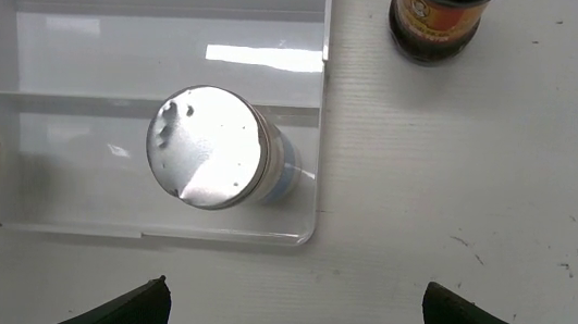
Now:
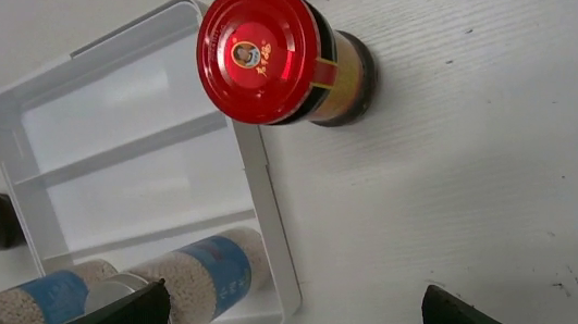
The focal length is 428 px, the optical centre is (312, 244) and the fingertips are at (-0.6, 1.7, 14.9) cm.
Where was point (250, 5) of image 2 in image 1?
out of view
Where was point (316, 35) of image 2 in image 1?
out of view
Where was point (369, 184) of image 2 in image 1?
[428, 129]
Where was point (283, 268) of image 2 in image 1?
[316, 188]
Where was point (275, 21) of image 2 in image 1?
out of view
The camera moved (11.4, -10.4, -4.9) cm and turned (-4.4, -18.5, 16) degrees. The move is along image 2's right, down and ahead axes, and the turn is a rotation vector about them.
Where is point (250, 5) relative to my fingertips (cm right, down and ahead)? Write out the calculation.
Match in image 1: out of view, so can't triangulate
Depth ≈ 19.8 cm
Right of the camera = (x − centre x) × depth / focal length = (250 − 312) × 19.8 / 428 = -2.9 cm
Down from the camera = (y − centre y) × depth / focal length = (5 − 244) × 19.8 / 428 = -11.1 cm
From the fingertips = (right, down, depth) − fingertips = (-2.9, -11.1, 19.8) − (-0.6, 1.7, 14.9) = (-2.3, -12.8, 4.9) cm
Would closing now pinch that exact spot? no
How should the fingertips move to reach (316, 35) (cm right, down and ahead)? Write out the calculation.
Match in image 1: out of view, so can't triangulate
Depth ≈ 19.4 cm
Right of the camera = (x − centre x) × depth / focal length = (316 − 312) × 19.4 / 428 = 0.2 cm
Down from the camera = (y − centre y) × depth / focal length = (35 − 244) × 19.4 / 428 = -9.5 cm
From the fingertips = (right, down, depth) − fingertips = (0.2, -9.5, 19.4) − (-0.6, 1.7, 14.9) = (0.8, -11.2, 4.5) cm
Would closing now pinch that exact spot? no
